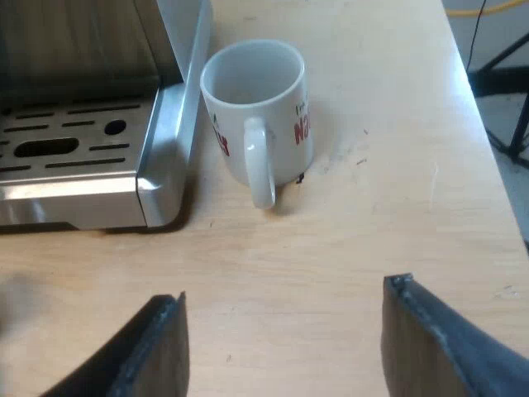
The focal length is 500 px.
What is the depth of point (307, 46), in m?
0.552
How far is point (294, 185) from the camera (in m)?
0.433
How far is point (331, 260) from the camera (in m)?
0.382
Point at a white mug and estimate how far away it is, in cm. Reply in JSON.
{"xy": [256, 116], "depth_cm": 36.7}
